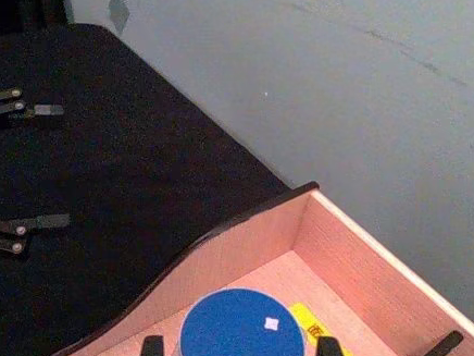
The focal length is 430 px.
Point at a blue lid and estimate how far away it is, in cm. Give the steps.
Pixel: (241, 342)
Edges: (181, 346), (302, 346)
Span in pixels = 302 − 181 = 121 px
Actual span ≈ 5.0 cm
Distance = focal length × actual span ÷ span in pixels = 430 × 5.0 ÷ 121 = 17.8 cm
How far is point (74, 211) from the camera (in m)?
0.411
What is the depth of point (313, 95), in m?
0.389
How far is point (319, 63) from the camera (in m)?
0.369
